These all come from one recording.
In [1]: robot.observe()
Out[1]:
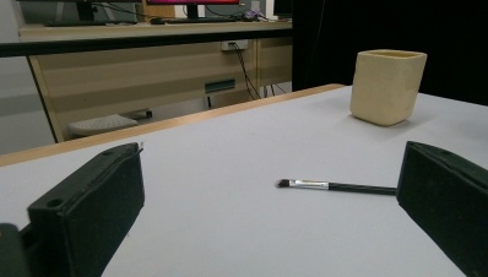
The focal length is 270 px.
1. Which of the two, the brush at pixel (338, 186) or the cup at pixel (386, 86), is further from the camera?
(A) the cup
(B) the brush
A
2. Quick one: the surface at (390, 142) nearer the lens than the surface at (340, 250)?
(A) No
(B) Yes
A
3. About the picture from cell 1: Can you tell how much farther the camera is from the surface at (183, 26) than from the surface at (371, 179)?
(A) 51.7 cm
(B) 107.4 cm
B
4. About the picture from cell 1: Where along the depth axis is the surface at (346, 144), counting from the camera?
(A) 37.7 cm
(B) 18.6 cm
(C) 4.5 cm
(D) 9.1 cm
A
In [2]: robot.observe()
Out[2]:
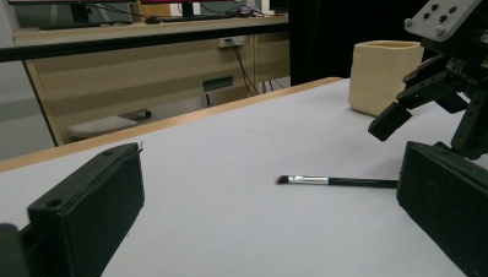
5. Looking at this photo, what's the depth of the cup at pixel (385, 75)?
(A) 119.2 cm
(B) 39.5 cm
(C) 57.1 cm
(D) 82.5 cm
B
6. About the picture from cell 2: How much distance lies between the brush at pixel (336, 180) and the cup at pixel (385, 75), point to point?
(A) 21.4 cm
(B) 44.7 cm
A
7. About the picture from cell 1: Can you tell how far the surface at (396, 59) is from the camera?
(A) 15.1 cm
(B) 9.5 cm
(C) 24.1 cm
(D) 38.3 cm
D
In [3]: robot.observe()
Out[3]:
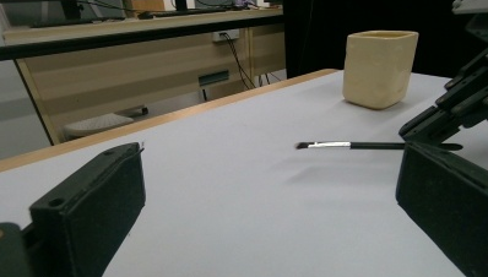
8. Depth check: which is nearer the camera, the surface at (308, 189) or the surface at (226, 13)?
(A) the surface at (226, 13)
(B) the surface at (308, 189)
B
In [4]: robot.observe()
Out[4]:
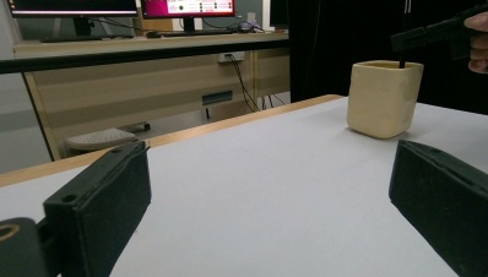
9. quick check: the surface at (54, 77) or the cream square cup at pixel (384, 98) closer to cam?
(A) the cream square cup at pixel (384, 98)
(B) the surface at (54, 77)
A
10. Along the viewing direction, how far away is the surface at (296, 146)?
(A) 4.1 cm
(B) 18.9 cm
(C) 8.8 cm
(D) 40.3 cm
D
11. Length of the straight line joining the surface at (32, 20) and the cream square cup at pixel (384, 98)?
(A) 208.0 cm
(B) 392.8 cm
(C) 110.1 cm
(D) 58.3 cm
A
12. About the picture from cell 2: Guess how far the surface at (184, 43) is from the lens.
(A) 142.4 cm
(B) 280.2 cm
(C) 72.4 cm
A
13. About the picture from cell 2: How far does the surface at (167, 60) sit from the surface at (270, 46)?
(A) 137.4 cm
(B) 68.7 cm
B
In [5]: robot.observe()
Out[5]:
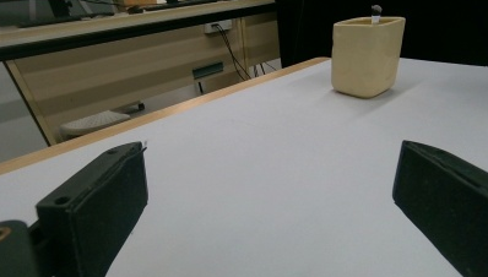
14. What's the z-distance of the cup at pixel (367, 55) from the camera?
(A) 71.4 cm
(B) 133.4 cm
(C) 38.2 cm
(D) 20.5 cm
C
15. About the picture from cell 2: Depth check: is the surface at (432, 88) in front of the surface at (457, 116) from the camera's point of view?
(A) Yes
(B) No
A
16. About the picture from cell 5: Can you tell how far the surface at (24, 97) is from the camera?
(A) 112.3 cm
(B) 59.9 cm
A
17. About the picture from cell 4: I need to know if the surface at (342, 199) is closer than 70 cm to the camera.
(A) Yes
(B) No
A
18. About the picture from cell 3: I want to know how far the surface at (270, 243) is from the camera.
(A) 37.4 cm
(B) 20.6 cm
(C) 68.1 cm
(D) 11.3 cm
B
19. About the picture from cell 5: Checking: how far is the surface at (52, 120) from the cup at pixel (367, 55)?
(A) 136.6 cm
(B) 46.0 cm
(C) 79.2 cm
A
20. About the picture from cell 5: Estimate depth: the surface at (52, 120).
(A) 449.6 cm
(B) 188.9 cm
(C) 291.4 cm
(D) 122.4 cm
D
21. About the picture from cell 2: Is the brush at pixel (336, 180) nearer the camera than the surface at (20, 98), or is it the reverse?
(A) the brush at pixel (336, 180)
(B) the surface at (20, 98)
A
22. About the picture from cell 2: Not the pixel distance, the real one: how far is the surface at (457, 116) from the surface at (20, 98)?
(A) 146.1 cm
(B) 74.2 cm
A
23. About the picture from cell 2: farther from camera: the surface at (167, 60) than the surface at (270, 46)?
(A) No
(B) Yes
A
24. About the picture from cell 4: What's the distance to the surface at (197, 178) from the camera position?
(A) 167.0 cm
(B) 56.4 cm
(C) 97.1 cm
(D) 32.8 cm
D
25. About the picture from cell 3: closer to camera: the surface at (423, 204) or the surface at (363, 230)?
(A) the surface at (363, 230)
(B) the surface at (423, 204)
B
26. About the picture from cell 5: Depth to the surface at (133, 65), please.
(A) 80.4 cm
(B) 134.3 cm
B
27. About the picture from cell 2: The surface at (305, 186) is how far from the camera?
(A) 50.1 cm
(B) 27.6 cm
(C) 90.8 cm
B
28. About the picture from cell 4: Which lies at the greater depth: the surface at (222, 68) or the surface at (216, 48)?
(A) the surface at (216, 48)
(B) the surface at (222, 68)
B
